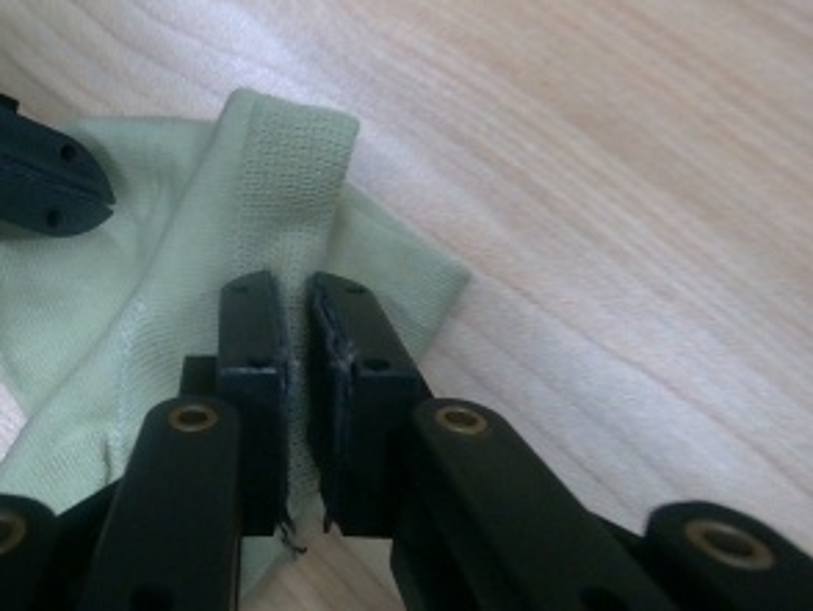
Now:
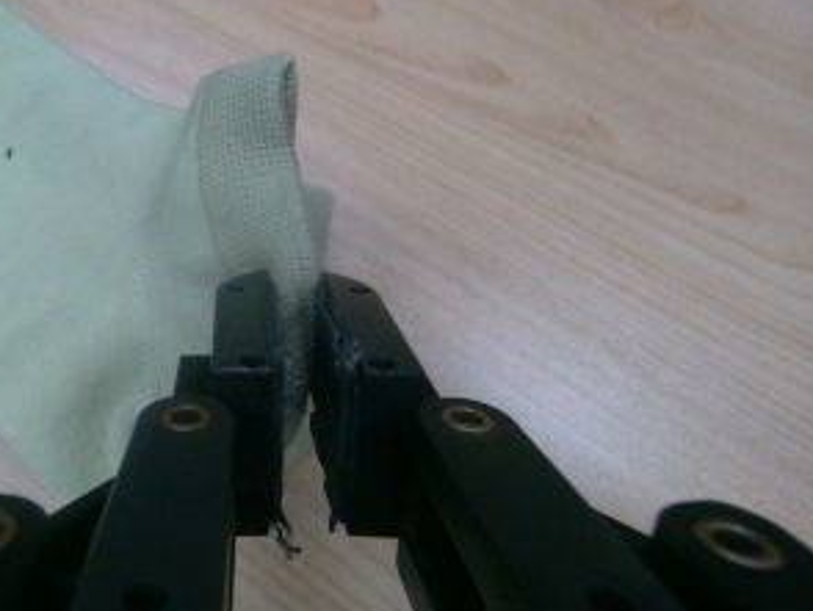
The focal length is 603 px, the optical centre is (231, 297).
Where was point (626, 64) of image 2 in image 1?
out of view
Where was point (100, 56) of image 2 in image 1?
[428, 34]
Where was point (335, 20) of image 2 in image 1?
out of view
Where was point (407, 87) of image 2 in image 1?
out of view
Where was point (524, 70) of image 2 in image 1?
out of view
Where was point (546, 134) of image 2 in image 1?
out of view
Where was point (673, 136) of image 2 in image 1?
out of view
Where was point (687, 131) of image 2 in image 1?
out of view
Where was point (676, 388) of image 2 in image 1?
out of view
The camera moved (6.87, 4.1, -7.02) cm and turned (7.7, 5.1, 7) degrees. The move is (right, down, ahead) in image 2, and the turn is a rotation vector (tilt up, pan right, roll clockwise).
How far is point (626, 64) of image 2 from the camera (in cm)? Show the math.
Same point in image 1: out of view, so can't triangulate
Estimated depth ≈ 20.7 cm
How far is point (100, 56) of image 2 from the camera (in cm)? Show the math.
Same point in image 1: (428, 34)
Lens distortion: small
Without the rotation = (428, 34) rotated by (-7.7, -5.1, -7) degrees = (336, 113)
Parallax in x = 336 - 100 = 236 px
Pixels from centre = 336 - 231 = 105 px
Depth = (focal length * move right - pixels from centre * move ahead) / parallax = (603 * 6.87 - 105 * (-7.02)) / 236 = (4142.61 - (-737.1)) / 236 = 4879.71 / 236 = 20.7 cm
